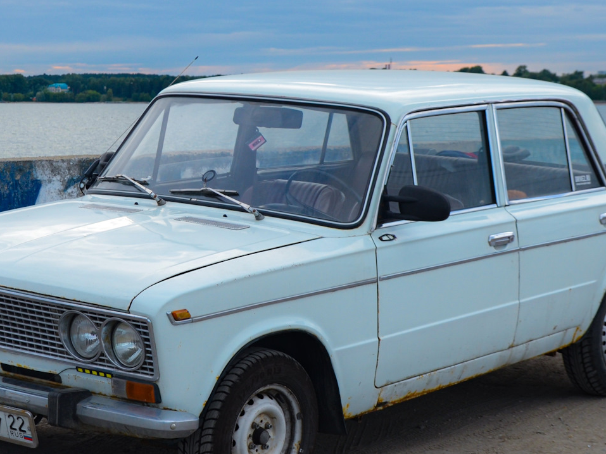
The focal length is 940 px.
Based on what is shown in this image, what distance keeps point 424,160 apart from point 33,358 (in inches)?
83.4

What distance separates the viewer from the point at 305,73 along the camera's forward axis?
17.7 ft

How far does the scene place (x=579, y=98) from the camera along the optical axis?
19.1ft

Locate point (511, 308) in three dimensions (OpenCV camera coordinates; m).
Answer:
(1.09, 0.42, 4.98)

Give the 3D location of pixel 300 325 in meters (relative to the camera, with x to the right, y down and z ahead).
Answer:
(-0.01, 0.41, 3.89)

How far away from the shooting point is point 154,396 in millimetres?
3466

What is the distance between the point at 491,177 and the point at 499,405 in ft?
5.08

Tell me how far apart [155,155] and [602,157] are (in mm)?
2748

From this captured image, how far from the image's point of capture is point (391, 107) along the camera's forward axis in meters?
4.54

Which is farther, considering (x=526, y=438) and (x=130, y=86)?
(x=130, y=86)

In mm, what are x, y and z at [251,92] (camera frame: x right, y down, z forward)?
(-270, -707, 4893)

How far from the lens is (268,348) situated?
13.1ft

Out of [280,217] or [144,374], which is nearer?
[144,374]

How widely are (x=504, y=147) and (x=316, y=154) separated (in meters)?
1.13

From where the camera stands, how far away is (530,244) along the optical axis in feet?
16.6

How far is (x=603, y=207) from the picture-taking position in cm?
560

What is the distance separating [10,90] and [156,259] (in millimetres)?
7657

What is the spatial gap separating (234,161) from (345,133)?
1.99ft

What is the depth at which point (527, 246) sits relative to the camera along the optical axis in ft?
16.5

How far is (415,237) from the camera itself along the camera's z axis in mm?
4424

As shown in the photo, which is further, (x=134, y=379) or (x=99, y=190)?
(x=99, y=190)

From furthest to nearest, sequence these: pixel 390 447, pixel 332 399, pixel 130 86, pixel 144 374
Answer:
pixel 130 86 > pixel 390 447 > pixel 332 399 > pixel 144 374

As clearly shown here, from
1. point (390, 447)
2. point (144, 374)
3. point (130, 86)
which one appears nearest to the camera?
point (144, 374)
